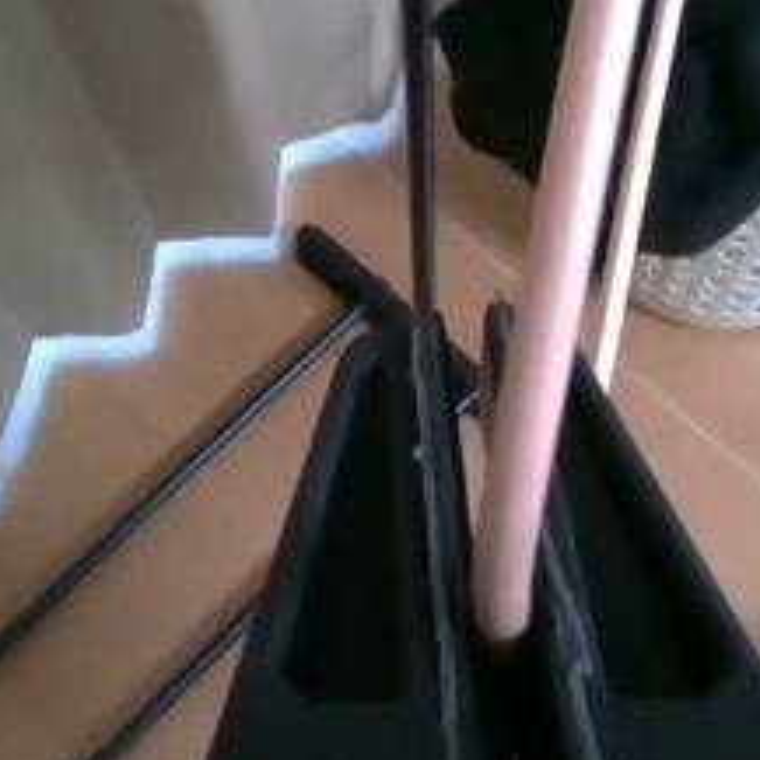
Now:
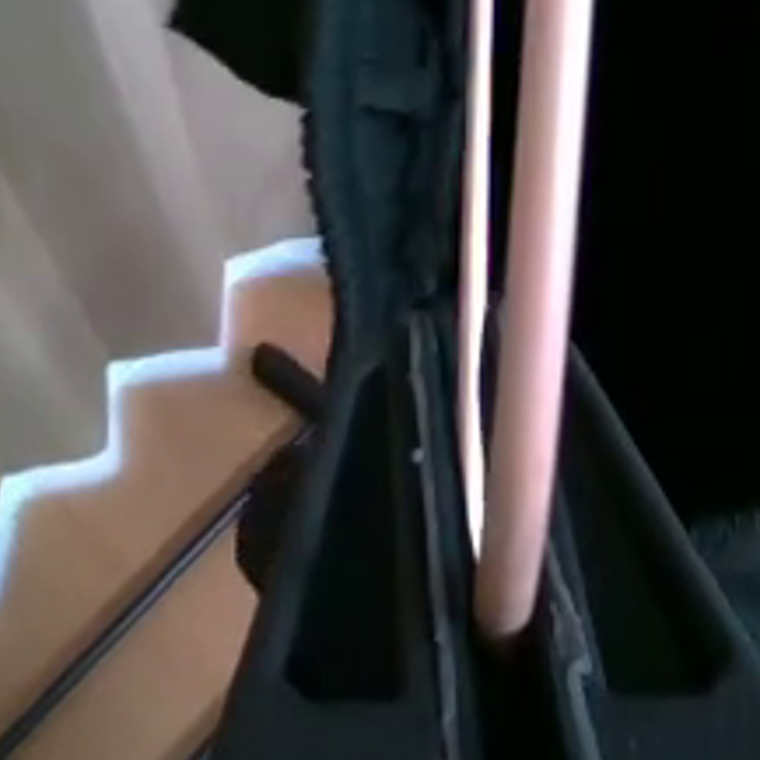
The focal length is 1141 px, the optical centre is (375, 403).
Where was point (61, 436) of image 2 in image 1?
[98, 309]
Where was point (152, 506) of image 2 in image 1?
[190, 384]
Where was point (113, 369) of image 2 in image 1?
[161, 248]
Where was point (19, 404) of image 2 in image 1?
[56, 273]
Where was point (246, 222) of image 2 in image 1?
[306, 110]
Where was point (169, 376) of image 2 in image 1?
[218, 259]
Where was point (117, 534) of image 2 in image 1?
[152, 408]
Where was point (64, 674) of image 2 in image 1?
[96, 545]
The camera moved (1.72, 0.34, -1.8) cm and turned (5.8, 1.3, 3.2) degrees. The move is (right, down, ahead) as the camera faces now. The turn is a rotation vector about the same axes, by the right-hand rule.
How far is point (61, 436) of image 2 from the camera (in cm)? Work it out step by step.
In image 1: (98, 309)
Lens distortion: small
With the camera's turn undone = (98, 309) rotated by (-5.8, -1.3, -3.2) degrees = (70, 441)
Shift in x = 70 - 61 = 9 px, too small to triangulate
Estimated depth ≈ 127.2 cm
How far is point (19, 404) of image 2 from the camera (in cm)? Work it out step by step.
In image 1: (56, 273)
Lens distortion: small
With the camera's turn undone = (56, 273) rotated by (-5.8, -1.3, -3.2) degrees = (26, 407)
Shift in x = 26 - 19 = 7 px, too small to triangulate
Estimated depth ≈ 118.8 cm
